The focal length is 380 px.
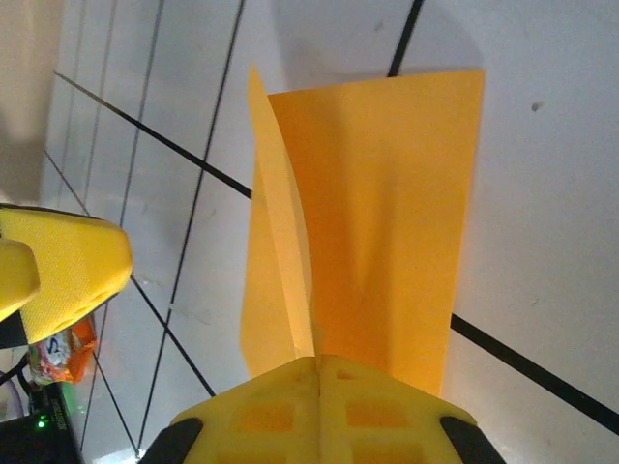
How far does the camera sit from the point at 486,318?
0.316 ft

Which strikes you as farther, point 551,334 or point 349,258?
point 349,258

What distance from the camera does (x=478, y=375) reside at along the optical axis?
0.319ft

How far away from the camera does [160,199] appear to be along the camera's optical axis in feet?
0.78

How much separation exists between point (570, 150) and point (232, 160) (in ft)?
0.44

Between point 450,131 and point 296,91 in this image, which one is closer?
point 450,131

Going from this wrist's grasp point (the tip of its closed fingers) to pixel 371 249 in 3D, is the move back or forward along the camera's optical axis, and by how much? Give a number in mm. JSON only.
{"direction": "forward", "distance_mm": 25}

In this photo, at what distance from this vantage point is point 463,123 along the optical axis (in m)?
0.10

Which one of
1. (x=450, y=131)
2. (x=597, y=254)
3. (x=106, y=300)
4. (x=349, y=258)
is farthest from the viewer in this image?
(x=106, y=300)

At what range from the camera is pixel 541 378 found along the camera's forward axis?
8.7cm

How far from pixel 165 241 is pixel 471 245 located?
0.18 meters

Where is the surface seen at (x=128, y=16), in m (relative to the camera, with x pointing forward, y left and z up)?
(0.285, 0.137, 0.165)

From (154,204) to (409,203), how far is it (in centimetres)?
18.5

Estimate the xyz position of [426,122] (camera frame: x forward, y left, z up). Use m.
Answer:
(0.108, -0.033, 0.032)

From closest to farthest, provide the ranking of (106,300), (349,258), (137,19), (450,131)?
1. (450,131)
2. (349,258)
3. (106,300)
4. (137,19)

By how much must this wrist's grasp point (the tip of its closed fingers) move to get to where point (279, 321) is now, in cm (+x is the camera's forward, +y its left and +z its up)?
(6.0, 1.4, 0.0)

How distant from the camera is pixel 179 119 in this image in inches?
8.67

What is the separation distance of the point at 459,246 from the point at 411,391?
0.149ft

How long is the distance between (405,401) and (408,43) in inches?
3.92

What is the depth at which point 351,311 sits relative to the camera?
12.4 centimetres

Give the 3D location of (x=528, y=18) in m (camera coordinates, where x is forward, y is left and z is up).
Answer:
(0.091, -0.053, 0.052)

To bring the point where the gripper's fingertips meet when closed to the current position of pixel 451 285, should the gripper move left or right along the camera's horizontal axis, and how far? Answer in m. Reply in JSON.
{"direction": "right", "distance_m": 0.036}

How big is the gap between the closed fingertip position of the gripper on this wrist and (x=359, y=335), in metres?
0.03

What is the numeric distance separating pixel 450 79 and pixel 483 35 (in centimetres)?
1.3

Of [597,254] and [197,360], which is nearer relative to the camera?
[597,254]

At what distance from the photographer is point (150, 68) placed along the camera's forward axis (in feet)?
0.83

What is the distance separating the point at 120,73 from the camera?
295mm
